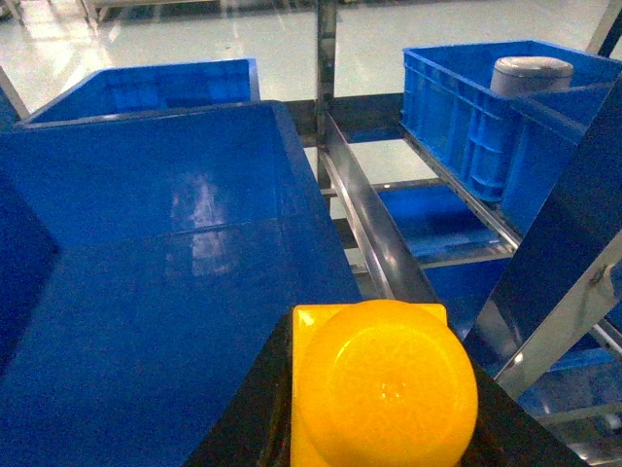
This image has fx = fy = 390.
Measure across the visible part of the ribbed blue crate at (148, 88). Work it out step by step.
True size ~ 34.0 cm
Opposite edges: (55, 98), (257, 77)
Size in the image = sqrt((257 - 55)**2 + (98 - 77)**2) = 203 px
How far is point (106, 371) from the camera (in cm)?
38.3
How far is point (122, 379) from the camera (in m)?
0.375
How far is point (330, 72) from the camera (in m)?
0.852
